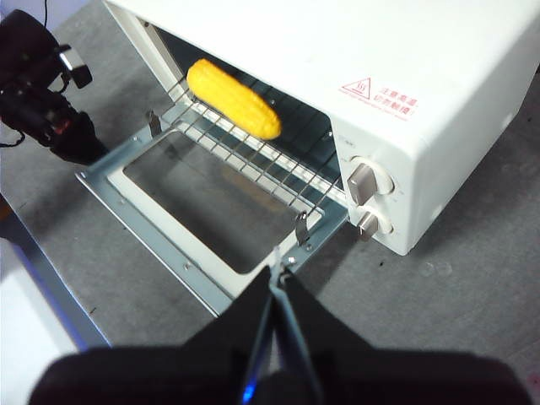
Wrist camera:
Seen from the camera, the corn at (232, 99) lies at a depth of 37.7cm.
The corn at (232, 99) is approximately 3.7cm in width.
